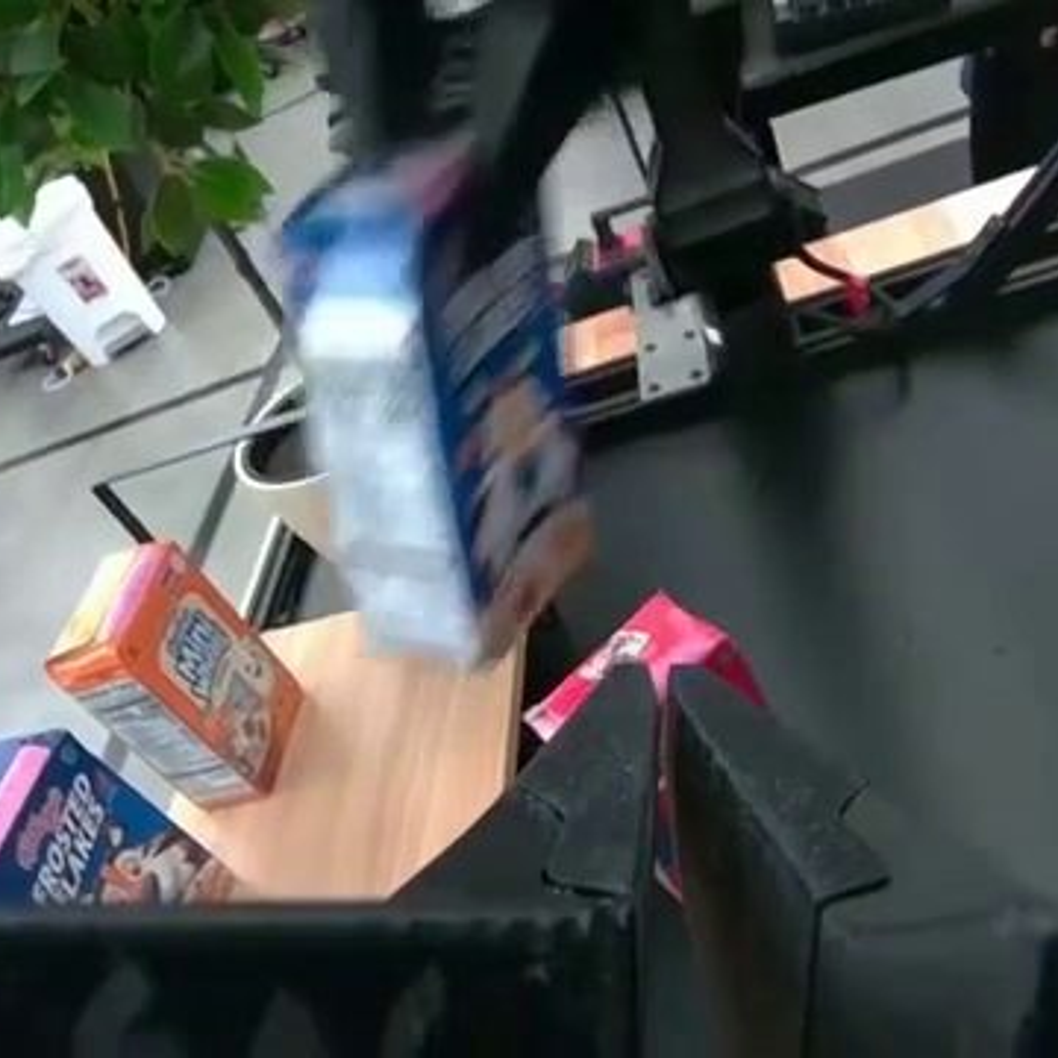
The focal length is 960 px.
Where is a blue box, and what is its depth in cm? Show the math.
Location: (442, 442)
Endpoints: (392, 160), (483, 661)
Size in the image = sqrt((483 - 392)^2 + (661 - 160)^2) = 509 px
True size: about 12.9 cm
Depth = focal length * true size / size in the image = 960 * 12.9 / 509 = 24.3 cm
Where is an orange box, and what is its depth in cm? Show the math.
Location: (163, 659)
Endpoints: (88, 590), (280, 759)
Size in the image = sqrt((280 - 88)^2 + (759 - 590)^2) = 256 px
True size: about 12.8 cm
Depth = focal length * true size / size in the image = 960 * 12.8 / 256 = 48.0 cm
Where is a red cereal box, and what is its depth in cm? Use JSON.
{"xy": [665, 636], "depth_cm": 35.7}
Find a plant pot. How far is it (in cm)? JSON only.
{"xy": [274, 471], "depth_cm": 55.8}
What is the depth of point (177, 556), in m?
0.47
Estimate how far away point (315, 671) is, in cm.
54.3
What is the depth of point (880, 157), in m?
2.49
